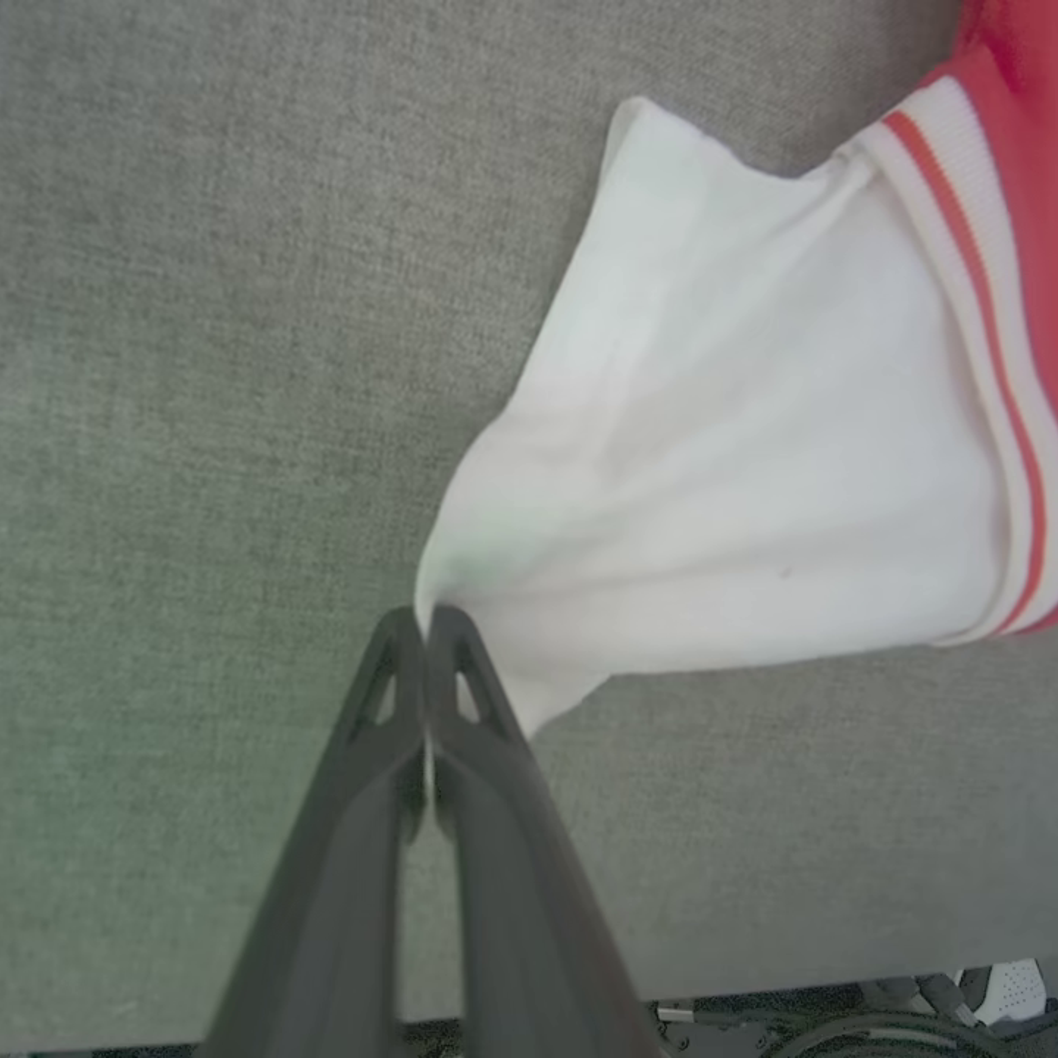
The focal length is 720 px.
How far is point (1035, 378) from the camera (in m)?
0.13
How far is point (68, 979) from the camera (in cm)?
11.4
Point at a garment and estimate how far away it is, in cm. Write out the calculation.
Position in the image: (947, 398)
Opposite edges: (870, 127), (949, 641)
Size in the image = √((949 - 870)² + (641 - 127)²) = 520 px
Real size ≈ 9.3 cm
Distance = focal length × real size / size in the image = 720 × 9.3 / 520 = 12.9 cm
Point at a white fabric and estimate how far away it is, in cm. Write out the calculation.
Position in the image: (725, 501)
Opposite edges: (614, 118), (736, 666)
Size in the image = √((736 - 614)² + (666 - 118)²) = 561 px
Real size ≈ 9.3 cm
Distance = focal length × real size / size in the image = 720 × 9.3 / 561 = 11.9 cm
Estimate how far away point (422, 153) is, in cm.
10.8
